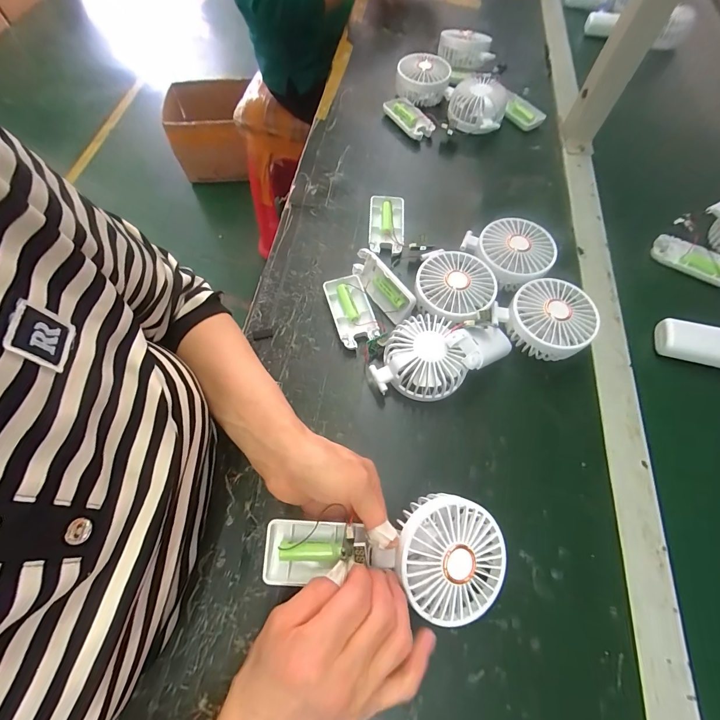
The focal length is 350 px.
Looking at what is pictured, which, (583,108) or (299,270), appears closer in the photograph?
(299,270)

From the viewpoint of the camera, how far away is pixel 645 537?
0.313 m

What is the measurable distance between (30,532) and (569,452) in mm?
403

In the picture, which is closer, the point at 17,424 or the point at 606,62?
the point at 17,424

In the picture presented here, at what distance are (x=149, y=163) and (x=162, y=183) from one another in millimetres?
93

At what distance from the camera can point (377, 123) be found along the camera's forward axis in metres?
0.577

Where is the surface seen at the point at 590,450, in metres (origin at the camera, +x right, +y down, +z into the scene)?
(0.230, 0.090, 0.344)

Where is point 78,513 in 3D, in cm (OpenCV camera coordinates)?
(-14.1, 7.7, 17.3)

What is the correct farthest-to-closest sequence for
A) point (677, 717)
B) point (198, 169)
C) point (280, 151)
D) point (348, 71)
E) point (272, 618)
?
1. point (198, 169)
2. point (280, 151)
3. point (348, 71)
4. point (677, 717)
5. point (272, 618)

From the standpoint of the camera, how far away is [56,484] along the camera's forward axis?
0.546ft

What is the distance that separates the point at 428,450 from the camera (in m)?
0.341

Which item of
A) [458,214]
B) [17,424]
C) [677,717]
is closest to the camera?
[17,424]

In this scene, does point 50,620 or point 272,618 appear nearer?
point 50,620

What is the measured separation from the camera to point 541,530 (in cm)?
31.3

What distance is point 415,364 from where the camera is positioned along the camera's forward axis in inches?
13.31

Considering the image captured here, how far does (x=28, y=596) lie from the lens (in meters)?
0.151

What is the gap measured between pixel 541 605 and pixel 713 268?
0.471 metres

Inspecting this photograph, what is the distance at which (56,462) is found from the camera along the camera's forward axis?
16.7 centimetres

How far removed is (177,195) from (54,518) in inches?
73.44

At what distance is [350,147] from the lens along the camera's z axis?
0.548 meters

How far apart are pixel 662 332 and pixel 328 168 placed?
1.593 feet

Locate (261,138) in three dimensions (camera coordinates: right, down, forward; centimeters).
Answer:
(-26.9, -60.4, 94.2)

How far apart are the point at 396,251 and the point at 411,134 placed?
10.08 inches
